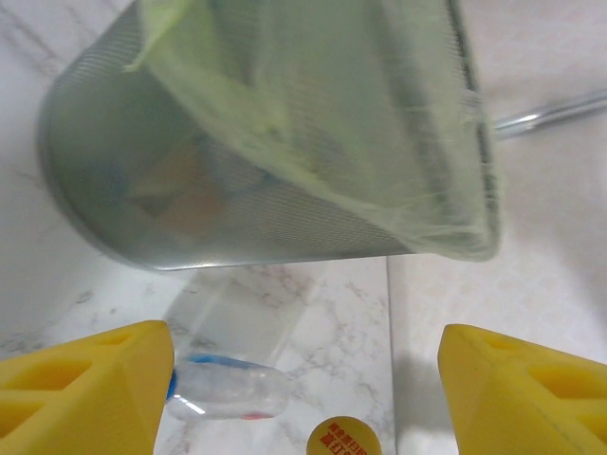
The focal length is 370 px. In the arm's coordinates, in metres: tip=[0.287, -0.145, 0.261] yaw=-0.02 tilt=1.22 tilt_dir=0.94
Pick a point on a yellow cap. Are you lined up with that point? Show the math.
Yellow cap: pixel (340, 435)
Where the gripper would land if lowered vertically: left of the image
Error right in the image ≈ 0.066 m
Error up in the image ≈ -0.032 m
Image right, in the arm's axes = (cos(yaw), sin(yaw)) = (cos(-0.02), sin(-0.02)) = (1.000, -0.020)
Image up, in the arm's axes = (-sin(yaw), cos(yaw)) = (0.020, 1.000)
Move = error right × image right + error up × image up = 0.066 × (1.000, -0.020) + (-0.032) × (0.020, 1.000) = (0.065, -0.033) m
Target = tip + move = (0.287, -0.145) + (0.065, -0.033) = (0.352, -0.178) m
Length of the move = √(0.065² + (-0.033)²) = 0.073 m
Lined up (within 0.02 m)? 0.073 ≥ 0.02, so no
